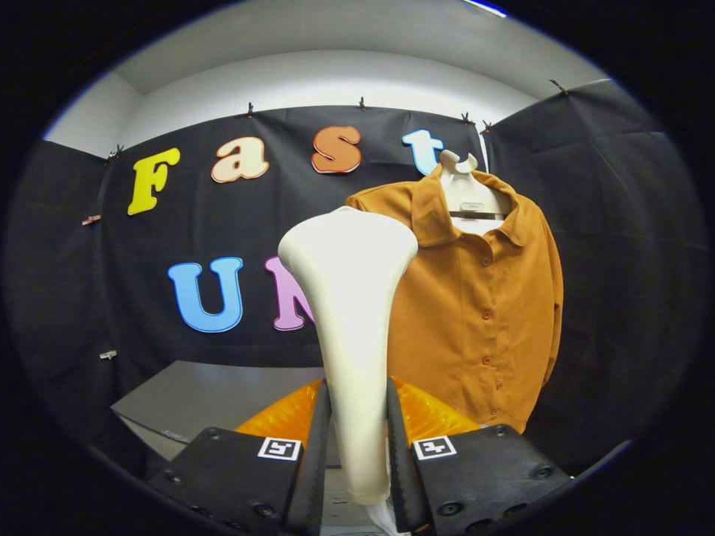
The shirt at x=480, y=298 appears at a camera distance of 37 cm.
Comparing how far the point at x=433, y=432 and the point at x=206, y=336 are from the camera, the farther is the point at x=206, y=336.
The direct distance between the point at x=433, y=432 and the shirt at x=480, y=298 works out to 35 cm.
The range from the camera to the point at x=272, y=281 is 89 cm.
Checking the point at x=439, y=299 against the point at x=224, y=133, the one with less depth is the point at x=439, y=299.
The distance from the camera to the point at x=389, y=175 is 97 cm.
